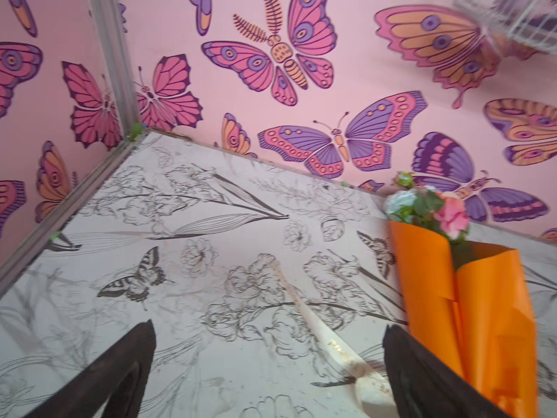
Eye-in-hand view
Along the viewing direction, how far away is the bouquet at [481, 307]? 30.4 centimetres
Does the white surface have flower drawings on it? Yes, the white surface is printed with line drawings of flowers.
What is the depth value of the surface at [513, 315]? 30.5 centimetres
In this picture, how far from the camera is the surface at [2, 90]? 27.6 centimetres
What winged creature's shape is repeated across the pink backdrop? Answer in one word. Butterfly
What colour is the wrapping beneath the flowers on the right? The wrapping is orange.
